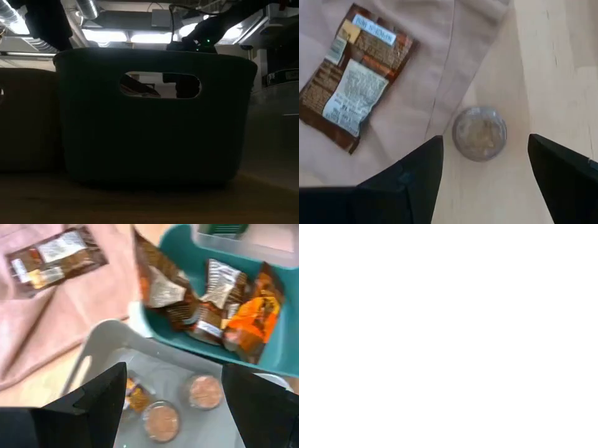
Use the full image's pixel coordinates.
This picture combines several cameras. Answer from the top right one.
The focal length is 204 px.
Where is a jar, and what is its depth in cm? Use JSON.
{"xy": [478, 133], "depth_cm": 13.8}
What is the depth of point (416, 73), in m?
0.19
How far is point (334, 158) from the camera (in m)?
0.20
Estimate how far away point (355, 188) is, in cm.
3.8
